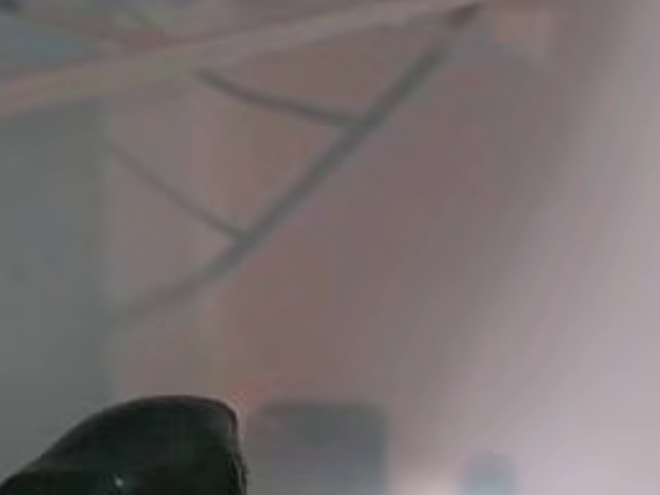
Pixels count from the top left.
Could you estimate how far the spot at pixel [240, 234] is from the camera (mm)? 389 millimeters
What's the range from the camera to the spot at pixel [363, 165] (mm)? 356 millimeters
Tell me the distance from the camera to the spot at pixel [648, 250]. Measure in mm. 313 millimeters
